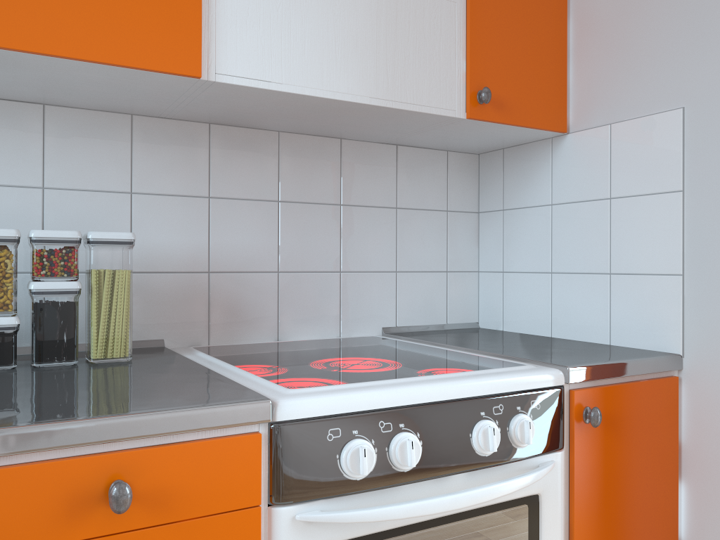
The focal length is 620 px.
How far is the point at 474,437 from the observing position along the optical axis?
3.51 ft

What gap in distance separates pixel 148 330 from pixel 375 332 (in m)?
0.64

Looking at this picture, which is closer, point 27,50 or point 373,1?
point 27,50

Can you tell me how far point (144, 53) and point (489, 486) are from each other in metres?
0.97

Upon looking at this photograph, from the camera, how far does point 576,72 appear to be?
1.64m

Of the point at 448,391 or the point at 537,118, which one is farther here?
the point at 537,118

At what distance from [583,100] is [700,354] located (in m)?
0.69

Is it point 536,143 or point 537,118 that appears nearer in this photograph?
point 537,118

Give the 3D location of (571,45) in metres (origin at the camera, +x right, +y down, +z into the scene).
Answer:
(0.61, -0.58, 1.66)

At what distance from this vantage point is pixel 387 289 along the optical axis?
5.93ft

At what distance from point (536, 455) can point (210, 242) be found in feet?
2.93

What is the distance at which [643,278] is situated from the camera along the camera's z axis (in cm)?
147

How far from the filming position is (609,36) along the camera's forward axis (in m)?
1.56

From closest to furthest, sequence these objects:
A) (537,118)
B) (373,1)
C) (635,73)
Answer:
(373,1)
(635,73)
(537,118)

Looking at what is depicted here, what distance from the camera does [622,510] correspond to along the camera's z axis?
129cm

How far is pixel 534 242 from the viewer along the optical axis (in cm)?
176

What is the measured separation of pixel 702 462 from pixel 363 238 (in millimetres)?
972

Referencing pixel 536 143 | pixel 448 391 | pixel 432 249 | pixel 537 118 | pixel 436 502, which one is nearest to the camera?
pixel 436 502

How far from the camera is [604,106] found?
157 centimetres

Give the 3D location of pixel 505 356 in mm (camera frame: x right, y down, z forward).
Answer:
(358, 203, 1361)

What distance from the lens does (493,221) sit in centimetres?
191

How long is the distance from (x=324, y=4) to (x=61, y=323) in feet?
2.75

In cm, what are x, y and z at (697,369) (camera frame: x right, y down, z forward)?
(78, 23, 136)
